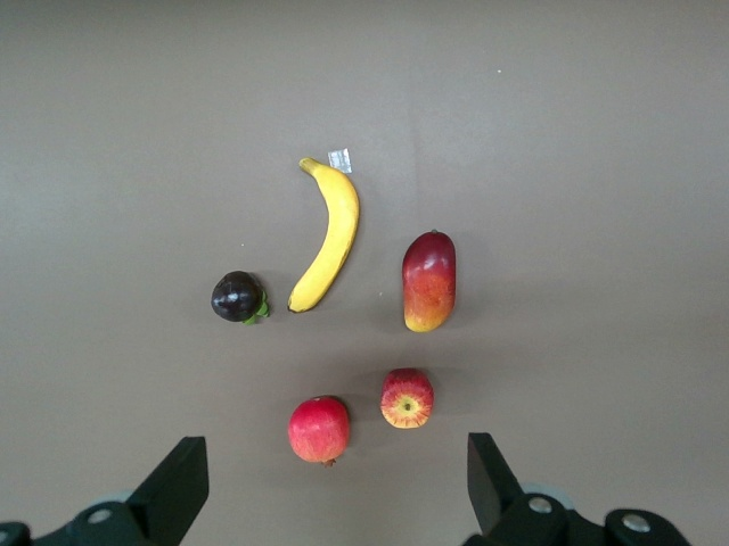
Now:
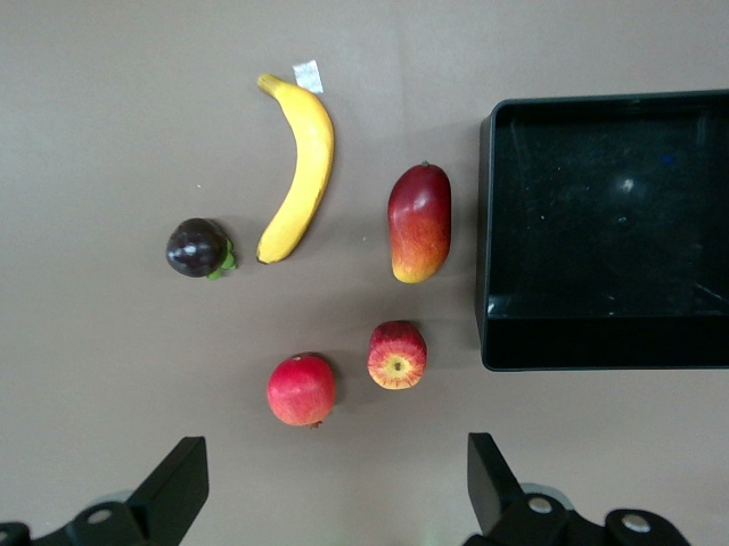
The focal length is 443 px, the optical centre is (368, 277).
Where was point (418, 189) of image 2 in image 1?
[428, 251]
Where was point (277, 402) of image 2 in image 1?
[297, 437]
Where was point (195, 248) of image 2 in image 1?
[237, 295]
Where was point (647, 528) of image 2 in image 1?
on the gripper
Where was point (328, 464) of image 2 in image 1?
[338, 508]
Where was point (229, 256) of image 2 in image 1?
[264, 305]
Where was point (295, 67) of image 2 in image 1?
[330, 153]
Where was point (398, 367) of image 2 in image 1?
[407, 408]
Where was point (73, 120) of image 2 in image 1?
[145, 188]
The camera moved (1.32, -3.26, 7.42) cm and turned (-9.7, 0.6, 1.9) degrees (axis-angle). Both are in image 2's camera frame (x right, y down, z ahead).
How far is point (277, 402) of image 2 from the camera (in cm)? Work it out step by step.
Match in image 1: (297, 437)
Lens distortion: small
Without the rotation = (297, 437) rotated by (9.7, -0.6, -1.9) degrees = (299, 359)
Disparity in y = 359 - 402 = -43 px
Pixels from centre = 359 - 277 = 82 px
Depth = (focal length * move down - pixels from centre * move ahead) / disparity = (443 * (-3.26) - 82 * 7.42) / (-43) = (-1444.18 - 608.44) / (-43) = -2052.62 / (-43) = 47.7 cm
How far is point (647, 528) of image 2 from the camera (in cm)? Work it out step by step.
Match in image 1: it moves with the camera, so can't triangulate
Depth by eye: about 9.3 cm
